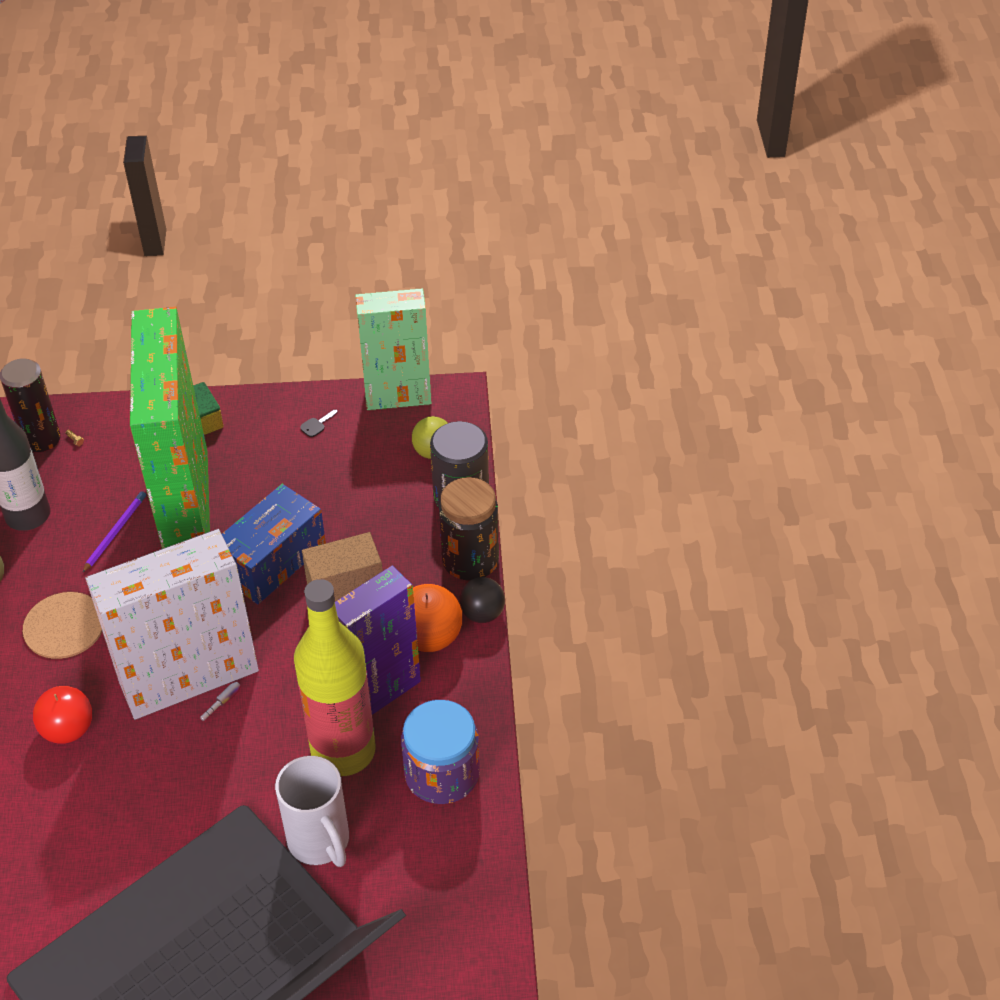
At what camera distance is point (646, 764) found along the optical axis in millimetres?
2931

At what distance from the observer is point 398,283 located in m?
3.78

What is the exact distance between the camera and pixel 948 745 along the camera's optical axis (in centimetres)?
295.1

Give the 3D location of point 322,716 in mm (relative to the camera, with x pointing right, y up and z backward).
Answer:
(-195, -238, -1814)

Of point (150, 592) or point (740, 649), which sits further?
point (740, 649)

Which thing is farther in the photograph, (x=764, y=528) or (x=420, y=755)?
(x=764, y=528)

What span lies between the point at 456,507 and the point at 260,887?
1.667 feet

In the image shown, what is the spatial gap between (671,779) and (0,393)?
66.46 inches

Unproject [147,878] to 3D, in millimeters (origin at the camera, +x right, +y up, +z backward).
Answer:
(-387, -416, -1809)

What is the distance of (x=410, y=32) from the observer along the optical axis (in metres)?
4.44

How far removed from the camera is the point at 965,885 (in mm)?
2770

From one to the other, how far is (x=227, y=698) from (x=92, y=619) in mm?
220

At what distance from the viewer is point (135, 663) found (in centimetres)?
188.7

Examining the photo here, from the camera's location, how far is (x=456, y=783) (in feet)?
6.06

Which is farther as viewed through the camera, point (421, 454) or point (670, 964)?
point (670, 964)

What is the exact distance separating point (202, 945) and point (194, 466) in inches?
23.34

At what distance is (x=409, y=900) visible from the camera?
180.2 centimetres
